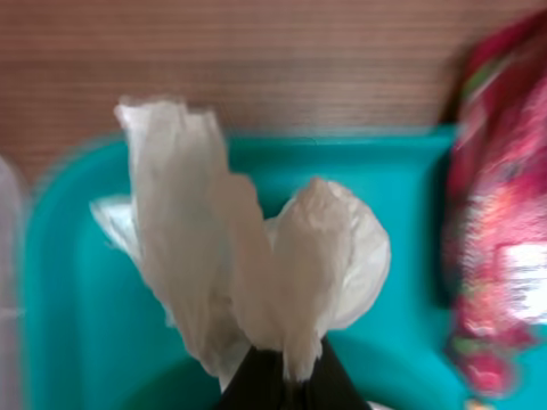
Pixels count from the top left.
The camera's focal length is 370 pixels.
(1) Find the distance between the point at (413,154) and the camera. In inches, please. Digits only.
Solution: 6.0
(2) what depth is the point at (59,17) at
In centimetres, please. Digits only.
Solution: 15.7
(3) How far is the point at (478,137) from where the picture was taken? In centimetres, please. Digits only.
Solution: 13.3
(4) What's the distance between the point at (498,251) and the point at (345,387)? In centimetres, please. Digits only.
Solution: 11.0
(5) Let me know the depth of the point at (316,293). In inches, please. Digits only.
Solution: 3.9
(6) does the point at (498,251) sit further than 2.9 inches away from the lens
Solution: yes
